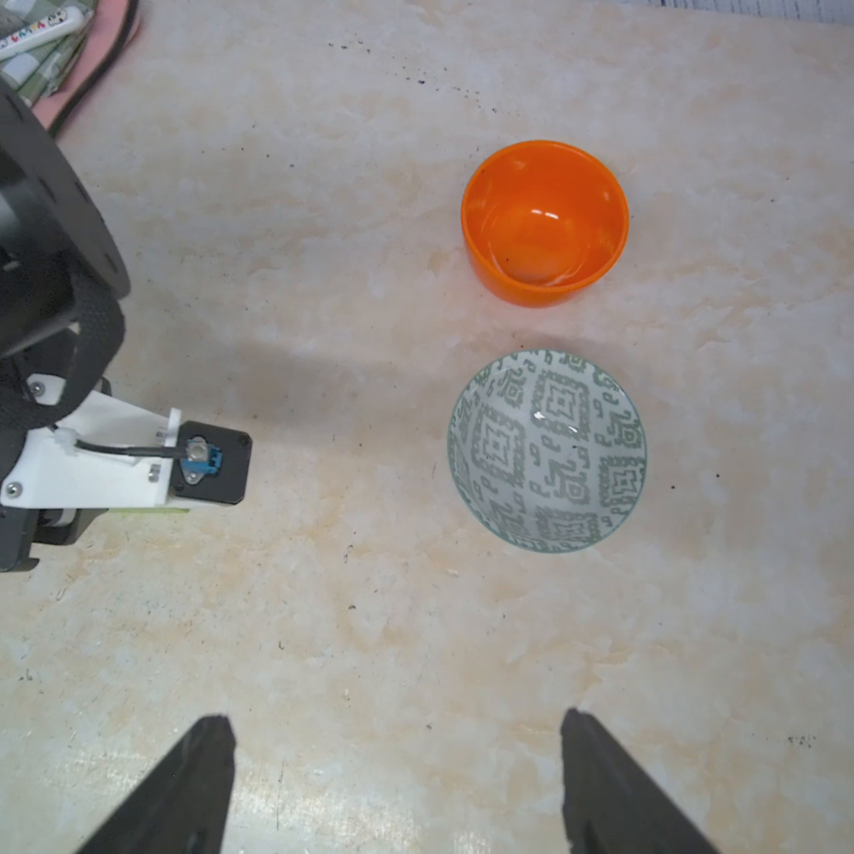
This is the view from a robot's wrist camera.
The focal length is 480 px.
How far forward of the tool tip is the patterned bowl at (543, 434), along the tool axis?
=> 22.5 centimetres
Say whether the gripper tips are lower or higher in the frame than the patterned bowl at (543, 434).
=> Lower
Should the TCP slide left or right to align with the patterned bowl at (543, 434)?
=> Right
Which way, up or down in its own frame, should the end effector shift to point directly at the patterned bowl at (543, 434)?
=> Down
